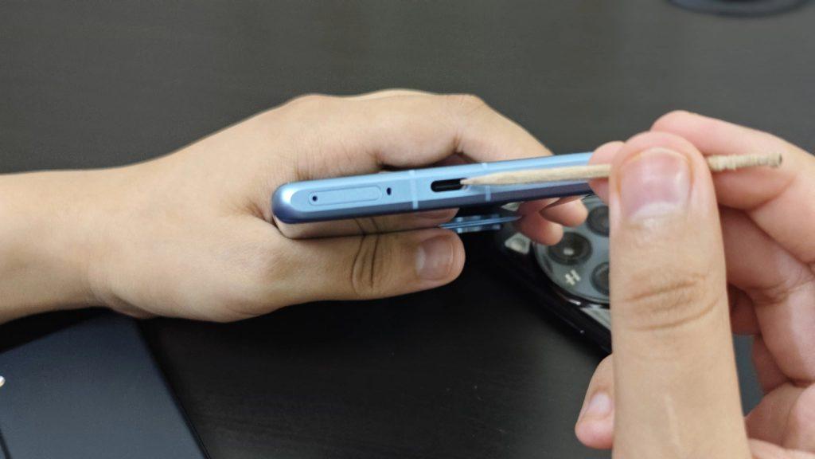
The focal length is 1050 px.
camera range to the black smartphone at <567, 271> = 28cm
spatial distance the wooden toothpick at <606, 170> to the black smartphone at <567, 271> = 8cm
Distance (point <558, 347>, the smartphone at <418, 190>) = 8cm
distance point <172, 92> to point <689, 309> = 22cm
